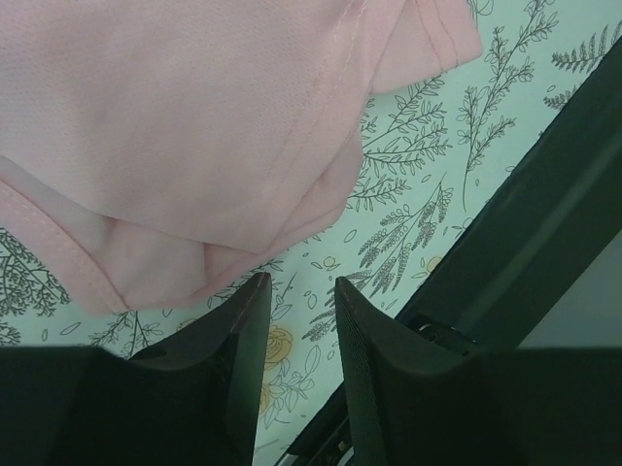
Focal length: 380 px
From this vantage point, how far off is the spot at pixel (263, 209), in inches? The depth is 5.6 inches.
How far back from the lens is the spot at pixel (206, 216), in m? Estimated at 0.138 meters.
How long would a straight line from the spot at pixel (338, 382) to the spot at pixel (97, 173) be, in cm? Approximately 18.0 centimeters.
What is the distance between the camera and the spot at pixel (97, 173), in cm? Approximately 11.7 centimeters.
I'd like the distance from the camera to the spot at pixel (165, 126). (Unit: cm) 11.6 centimeters.
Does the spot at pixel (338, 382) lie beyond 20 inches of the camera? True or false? false
